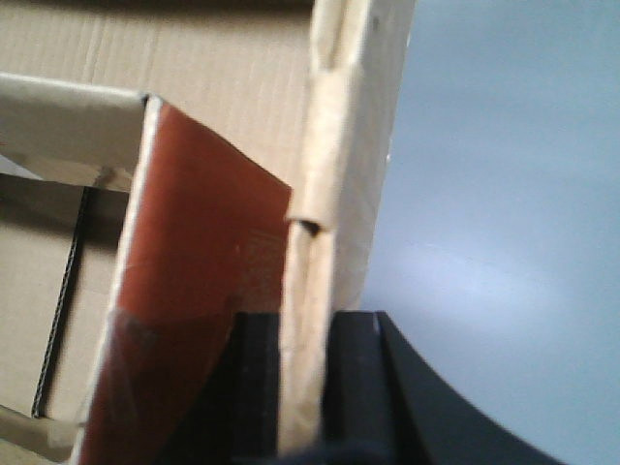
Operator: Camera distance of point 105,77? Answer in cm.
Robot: 30
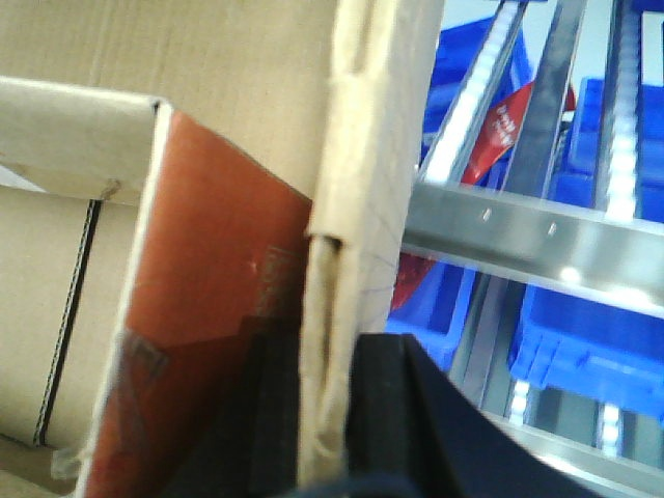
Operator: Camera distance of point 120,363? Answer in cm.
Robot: 8
